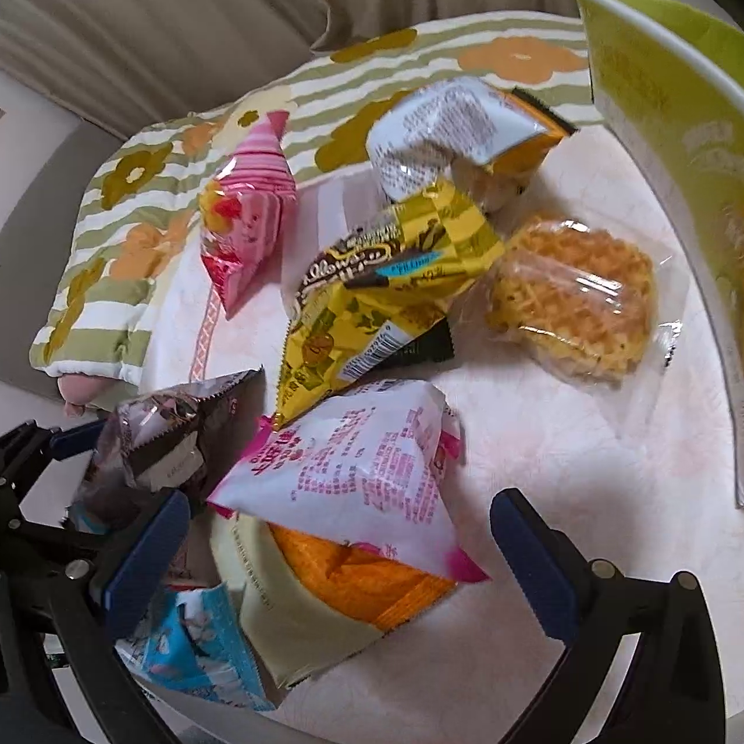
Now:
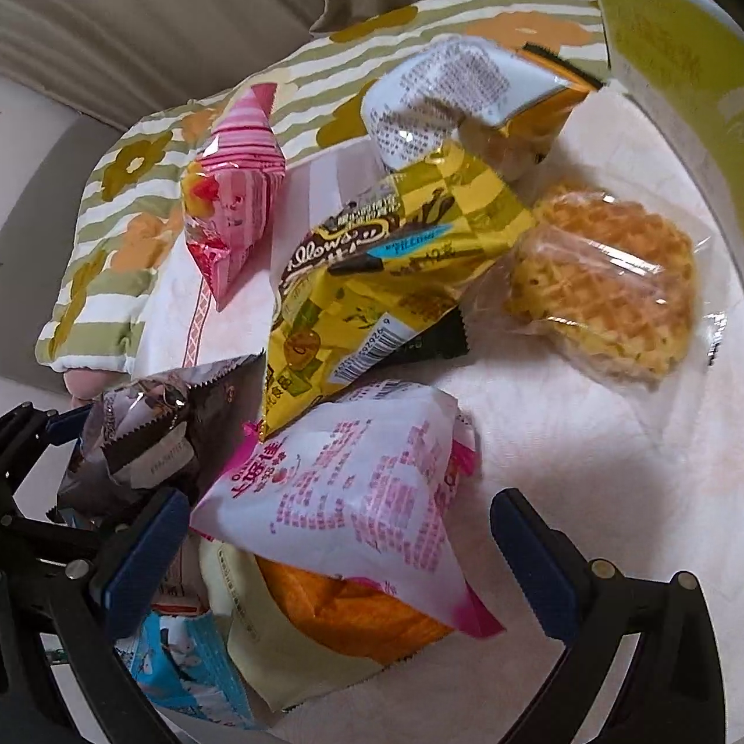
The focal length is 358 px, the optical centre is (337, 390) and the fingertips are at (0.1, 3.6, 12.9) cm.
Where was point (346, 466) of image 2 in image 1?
[356, 442]
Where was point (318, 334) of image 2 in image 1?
[332, 336]
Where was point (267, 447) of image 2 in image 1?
[282, 434]
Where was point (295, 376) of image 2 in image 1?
[310, 372]
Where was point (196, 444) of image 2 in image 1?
[205, 452]
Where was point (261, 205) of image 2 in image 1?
[273, 224]
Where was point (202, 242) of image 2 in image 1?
[216, 256]
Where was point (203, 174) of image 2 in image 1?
[222, 192]
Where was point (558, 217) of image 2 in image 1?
[533, 242]
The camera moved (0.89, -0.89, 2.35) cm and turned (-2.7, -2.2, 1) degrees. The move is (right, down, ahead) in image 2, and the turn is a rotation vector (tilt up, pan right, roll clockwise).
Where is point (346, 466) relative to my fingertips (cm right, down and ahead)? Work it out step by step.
Match in image 1: (356, 442)
Lens distortion: small
Corrected for the turn = (356, 442) rotated by (2.7, 2.2, -1) degrees = (370, 425)
Parallax in y = 425 - 466 = -41 px
Pixels from centre = 425 - 390 = 35 px
Depth = (focal length * move down - pixels from centre * move ahead) / parallax = (358 * (-0.89) - 35 * 2.35) / (-41) = (-318.62 - 82.25) / (-41) = -400.87 / (-41) = 9.8 cm
Right of the camera = (x - centre x) * depth / focal length = (346 - 337) * 9.8 / 358 = 0.2 cm
Down from the camera = (y - centre y) * depth / focal length = (466 - 390) * 9.8 / 358 = 2.1 cm
Offset = (right, down, depth) - fingertips = (0.2, 2.1, 9.8) - (0.1, 3.6, 12.9) = (0.1, -1.5, -3.1) cm
Between the fingers? no
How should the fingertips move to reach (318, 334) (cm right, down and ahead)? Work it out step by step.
Match in image 1: (332, 336)
Lens distortion: small
Corrected for the turn = (332, 336) rotated by (2.7, 2.2, -1) degrees = (345, 319)
Parallax in x = 345 - 318 = 27 px
Pixels from centre = 345 - 337 = 8 px
Depth = (focal length * move right - pixels from centre * move ahead) / parallax = (358 * 0.89 - 8 * 2.35) / 27 = (318.62 - 18.8) / 27 = 299.82 / 27 = 11.1 cm
Right of the camera = (x - centre x) * depth / focal length = (318 - 337) * 11.1 / 358 = -0.6 cm
Down from the camera = (y - centre y) * depth / focal length = (334 - 390) * 11.1 / 358 = -1.7 cm
Offset = (right, down, depth) - fingertips = (-0.6, -1.7, 11.1) - (0.1, 3.6, 12.9) = (-0.7, -5.3, -1.8) cm
Between the fingers? no
